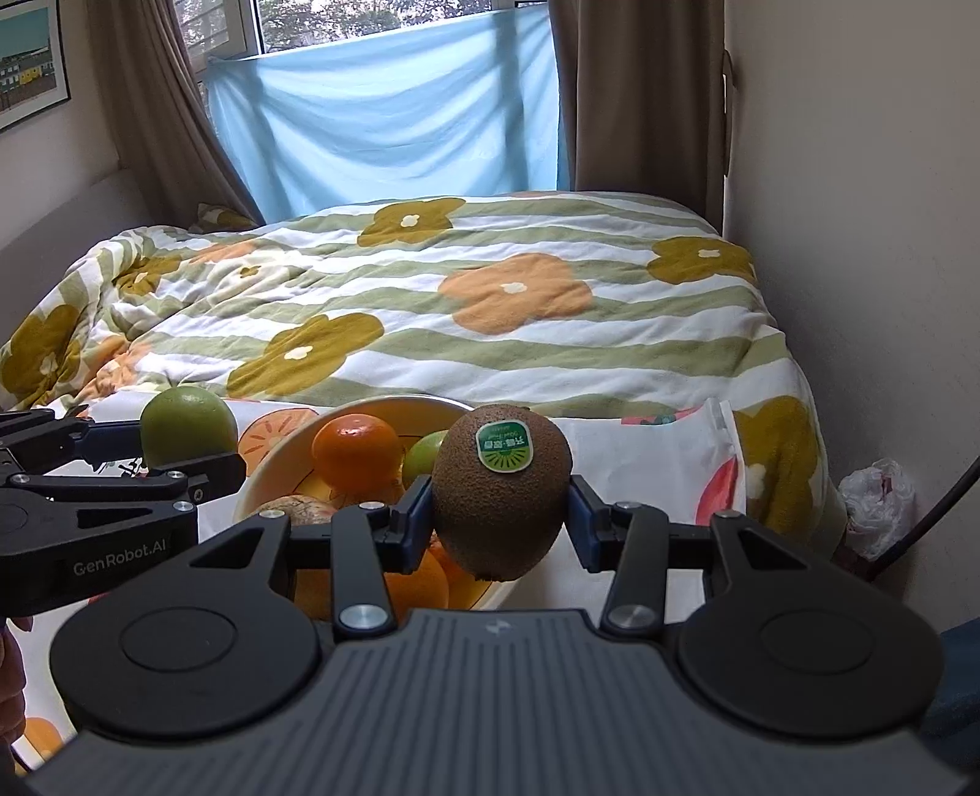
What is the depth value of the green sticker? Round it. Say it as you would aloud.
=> thirteen centimetres
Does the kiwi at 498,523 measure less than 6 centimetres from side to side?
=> yes
